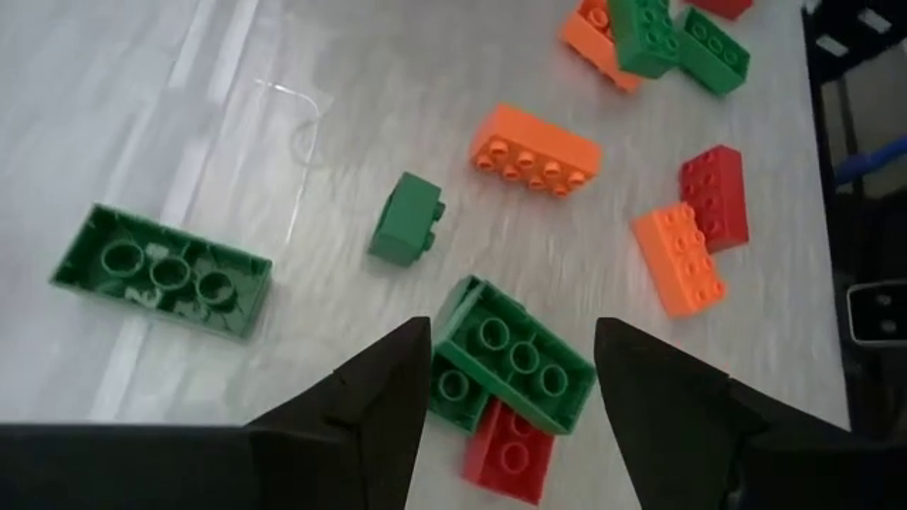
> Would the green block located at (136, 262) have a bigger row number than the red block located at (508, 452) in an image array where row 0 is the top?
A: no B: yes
A
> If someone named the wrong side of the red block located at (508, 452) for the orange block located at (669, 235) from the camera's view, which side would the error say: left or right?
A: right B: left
B
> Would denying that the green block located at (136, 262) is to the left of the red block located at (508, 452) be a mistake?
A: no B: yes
B
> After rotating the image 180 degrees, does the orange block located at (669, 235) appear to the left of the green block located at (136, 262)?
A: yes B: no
A
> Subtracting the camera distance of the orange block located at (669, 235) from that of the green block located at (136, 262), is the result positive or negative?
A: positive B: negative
B
